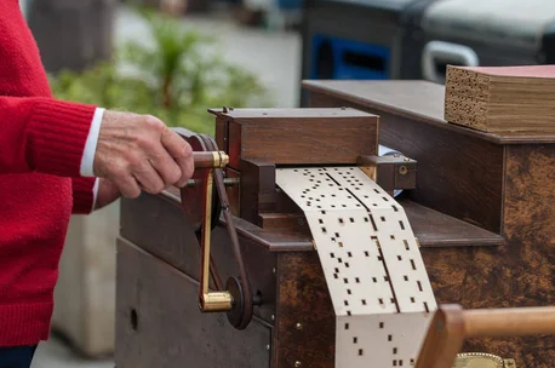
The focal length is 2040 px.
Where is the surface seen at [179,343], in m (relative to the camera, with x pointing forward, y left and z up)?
(4.34, 0.21, -0.34)

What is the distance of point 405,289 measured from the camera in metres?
3.54

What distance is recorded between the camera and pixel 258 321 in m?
3.72

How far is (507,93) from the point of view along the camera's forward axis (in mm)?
3759

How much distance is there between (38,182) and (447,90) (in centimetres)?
83

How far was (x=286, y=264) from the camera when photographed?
140 inches

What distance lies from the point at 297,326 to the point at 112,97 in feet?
21.2

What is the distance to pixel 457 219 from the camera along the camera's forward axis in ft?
13.3

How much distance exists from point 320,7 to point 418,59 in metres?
1.24

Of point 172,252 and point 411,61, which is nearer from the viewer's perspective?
point 172,252

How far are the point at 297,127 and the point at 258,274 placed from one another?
32 centimetres

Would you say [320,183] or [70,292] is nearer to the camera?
[320,183]

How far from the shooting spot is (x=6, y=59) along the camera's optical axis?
11.9 ft

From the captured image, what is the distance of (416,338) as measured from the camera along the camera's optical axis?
11.6ft

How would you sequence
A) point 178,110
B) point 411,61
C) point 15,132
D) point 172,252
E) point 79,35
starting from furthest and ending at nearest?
point 79,35, point 178,110, point 411,61, point 172,252, point 15,132

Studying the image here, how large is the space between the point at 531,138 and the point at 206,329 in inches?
31.5

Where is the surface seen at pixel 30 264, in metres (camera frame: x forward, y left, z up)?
(3.77, 0.46, -0.15)

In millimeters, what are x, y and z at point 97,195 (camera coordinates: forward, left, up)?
(4437, 391, -25)

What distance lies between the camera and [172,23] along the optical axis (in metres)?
10.8

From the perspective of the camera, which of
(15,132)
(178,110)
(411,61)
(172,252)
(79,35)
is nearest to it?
(15,132)

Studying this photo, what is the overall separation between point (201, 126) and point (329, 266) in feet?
19.7

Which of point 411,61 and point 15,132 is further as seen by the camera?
point 411,61

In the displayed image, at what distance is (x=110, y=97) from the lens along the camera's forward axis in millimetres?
10003
